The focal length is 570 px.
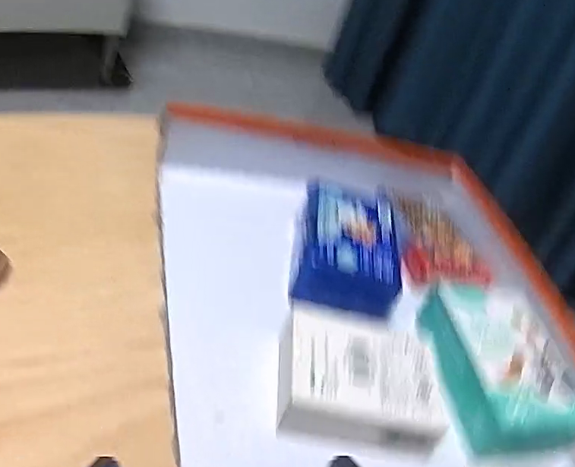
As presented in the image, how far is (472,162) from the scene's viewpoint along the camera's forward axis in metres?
1.391

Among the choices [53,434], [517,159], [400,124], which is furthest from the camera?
[400,124]

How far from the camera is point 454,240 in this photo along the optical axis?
1.305 feet

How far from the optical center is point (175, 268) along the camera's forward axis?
310mm

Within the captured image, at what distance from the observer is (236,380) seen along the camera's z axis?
10.22 inches

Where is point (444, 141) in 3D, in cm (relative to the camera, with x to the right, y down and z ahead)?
(40.8, -24.8, 143.3)

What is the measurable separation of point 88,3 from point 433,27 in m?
0.861

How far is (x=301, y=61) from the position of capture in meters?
1.923

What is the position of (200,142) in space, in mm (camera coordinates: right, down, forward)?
(-58, -63, 383)

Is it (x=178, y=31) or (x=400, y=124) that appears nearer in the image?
(x=400, y=124)

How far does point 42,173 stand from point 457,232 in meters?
0.294

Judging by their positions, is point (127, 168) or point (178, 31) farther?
point (178, 31)

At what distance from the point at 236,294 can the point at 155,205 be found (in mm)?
88

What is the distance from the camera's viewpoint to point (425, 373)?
0.262m

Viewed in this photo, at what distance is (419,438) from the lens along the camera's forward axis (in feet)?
0.790

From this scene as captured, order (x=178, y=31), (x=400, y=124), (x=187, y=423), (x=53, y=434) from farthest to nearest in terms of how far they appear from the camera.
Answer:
(x=178, y=31) > (x=400, y=124) > (x=187, y=423) > (x=53, y=434)

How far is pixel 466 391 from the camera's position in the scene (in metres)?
0.276

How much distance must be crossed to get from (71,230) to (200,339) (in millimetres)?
106

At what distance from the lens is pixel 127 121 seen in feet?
1.412

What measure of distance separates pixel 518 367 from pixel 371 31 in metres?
1.526

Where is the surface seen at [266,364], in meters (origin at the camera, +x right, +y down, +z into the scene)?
(-0.010, 0.064, 0.273)

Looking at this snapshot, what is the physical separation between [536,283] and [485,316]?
0.199ft

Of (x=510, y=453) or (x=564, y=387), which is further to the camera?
(x=564, y=387)
